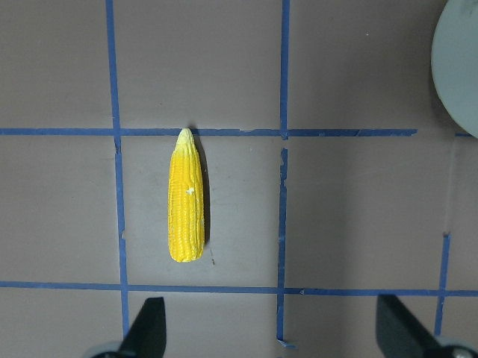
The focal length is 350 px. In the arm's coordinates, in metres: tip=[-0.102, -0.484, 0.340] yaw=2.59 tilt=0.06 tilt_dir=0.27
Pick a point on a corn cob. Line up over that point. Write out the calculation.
Corn cob: at (184, 190)
Spot straight below the gripper: (259, 184)
Offset right in the image ≈ -0.101 m
Offset up in the image ≈ -0.001 m
Image right, in the arm's axes = (cos(yaw), sin(yaw)) = (cos(2.59), sin(2.59)) = (-0.852, 0.524)
Image up, in the arm's axes = (-sin(yaw), cos(yaw)) = (-0.524, -0.852)
Move = offset right × image right + offset up × image up = -0.101 × (-0.852, 0.524) + (-0.001) × (-0.524, -0.852) = (0.087, -0.052) m
Goal = tip + move = (-0.102, -0.484) + (0.087, -0.052) = (-0.015, -0.536) m
Length of the move = √(0.087² + (-0.052)²) = 0.101 m
Already lined up (within 0.02 m)? 0.101 ≥ 0.02, so no
